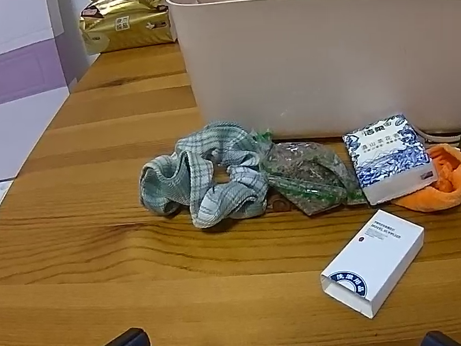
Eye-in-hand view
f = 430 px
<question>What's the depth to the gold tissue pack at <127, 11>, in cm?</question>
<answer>48.6 cm.</answer>
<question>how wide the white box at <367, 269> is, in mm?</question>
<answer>34 mm.</answer>
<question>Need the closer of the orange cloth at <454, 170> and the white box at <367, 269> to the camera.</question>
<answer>The white box.</answer>
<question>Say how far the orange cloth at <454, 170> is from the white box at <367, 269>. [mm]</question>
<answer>105 mm.</answer>
